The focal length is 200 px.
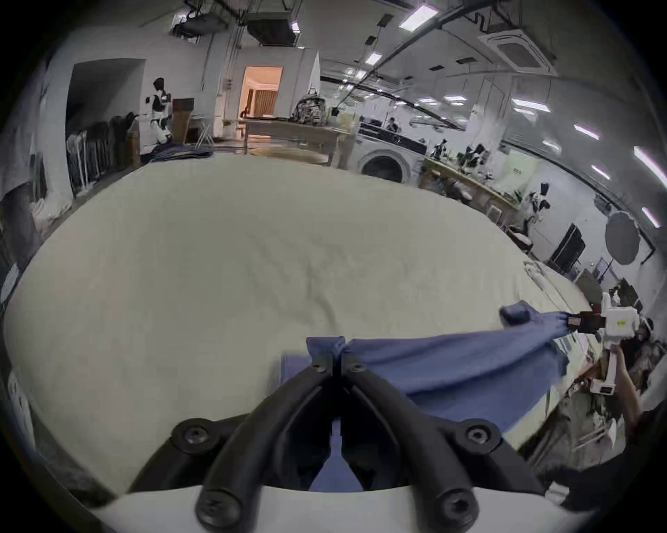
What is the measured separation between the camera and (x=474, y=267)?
1.573ft

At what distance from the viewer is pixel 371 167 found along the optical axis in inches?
55.30

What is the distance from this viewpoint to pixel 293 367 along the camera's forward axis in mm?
183

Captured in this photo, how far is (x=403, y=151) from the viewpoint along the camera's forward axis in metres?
1.292

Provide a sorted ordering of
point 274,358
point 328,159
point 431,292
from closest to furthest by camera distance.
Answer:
point 274,358, point 431,292, point 328,159

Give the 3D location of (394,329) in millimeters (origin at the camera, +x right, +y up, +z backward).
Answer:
(86, -89, -265)

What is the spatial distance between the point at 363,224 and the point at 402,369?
1.243 feet

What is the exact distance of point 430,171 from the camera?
145.4 cm

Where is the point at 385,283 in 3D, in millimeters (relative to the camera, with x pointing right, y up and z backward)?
(89, -29, -332)

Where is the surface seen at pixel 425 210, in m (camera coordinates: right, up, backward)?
(0.375, 0.234, -0.733)

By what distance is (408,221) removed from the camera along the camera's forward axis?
57.9cm

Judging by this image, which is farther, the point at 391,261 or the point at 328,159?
the point at 328,159

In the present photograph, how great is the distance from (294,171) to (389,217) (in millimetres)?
422

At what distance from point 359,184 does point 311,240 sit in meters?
0.512

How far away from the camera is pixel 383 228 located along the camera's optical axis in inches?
19.38

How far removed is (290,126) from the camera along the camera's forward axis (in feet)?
3.890

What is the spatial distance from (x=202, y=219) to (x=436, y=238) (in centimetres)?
61.1

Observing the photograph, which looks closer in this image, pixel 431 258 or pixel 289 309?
pixel 289 309

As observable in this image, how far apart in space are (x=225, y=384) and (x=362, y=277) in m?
0.254

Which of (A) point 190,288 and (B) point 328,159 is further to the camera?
(B) point 328,159

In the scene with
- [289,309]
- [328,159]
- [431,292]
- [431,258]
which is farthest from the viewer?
[328,159]

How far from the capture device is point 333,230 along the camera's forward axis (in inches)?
16.46

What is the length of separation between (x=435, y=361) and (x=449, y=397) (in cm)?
4.3
